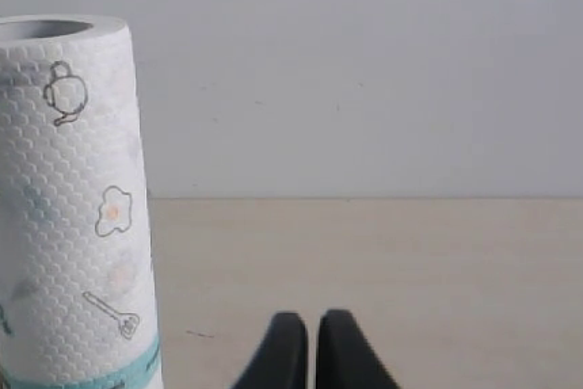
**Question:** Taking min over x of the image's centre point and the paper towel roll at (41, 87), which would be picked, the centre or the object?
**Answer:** The object.

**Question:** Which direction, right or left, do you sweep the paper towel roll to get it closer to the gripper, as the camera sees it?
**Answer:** Right.

